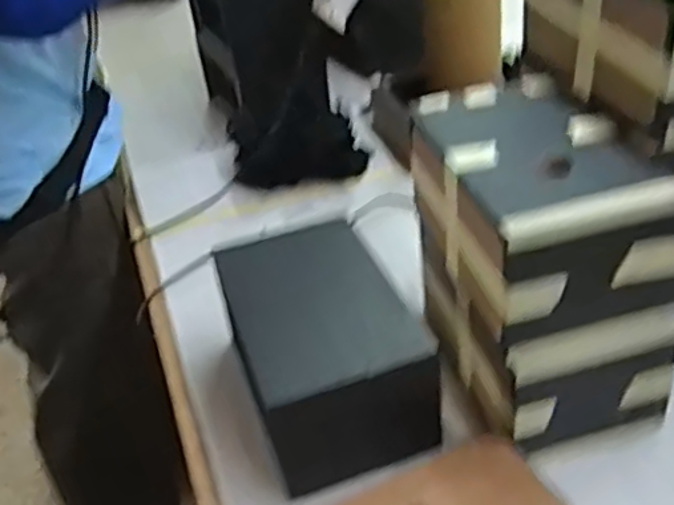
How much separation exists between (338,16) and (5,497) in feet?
3.725

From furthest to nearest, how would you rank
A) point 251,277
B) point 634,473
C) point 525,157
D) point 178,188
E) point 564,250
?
point 178,188 → point 634,473 → point 251,277 → point 525,157 → point 564,250

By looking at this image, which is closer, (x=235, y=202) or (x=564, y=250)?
(x=564, y=250)

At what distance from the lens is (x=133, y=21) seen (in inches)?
69.06

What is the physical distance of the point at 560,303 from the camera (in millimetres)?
505

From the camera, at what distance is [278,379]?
1.794ft

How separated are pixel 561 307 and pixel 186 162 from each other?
66.7 centimetres

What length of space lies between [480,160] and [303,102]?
466 millimetres

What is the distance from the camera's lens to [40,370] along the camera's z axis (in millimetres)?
1060

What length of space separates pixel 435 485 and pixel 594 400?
0.454ft

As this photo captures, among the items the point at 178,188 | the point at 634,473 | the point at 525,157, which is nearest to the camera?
the point at 525,157

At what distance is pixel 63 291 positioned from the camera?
3.156 ft

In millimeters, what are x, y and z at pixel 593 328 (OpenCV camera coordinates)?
(184, 55, 529)

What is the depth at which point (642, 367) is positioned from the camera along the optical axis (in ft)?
1.808

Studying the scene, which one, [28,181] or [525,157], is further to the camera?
[28,181]

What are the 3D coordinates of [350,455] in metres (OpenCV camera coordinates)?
(0.011, 0.165, 0.609)

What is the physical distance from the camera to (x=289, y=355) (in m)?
0.567

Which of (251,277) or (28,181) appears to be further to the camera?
(28,181)

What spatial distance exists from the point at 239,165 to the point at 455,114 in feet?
1.359

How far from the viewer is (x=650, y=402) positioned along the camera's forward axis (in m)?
0.576

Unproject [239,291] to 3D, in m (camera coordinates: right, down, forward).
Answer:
(-0.082, 0.033, 0.638)

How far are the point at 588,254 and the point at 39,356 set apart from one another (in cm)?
80.5

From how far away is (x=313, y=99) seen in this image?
0.971 metres
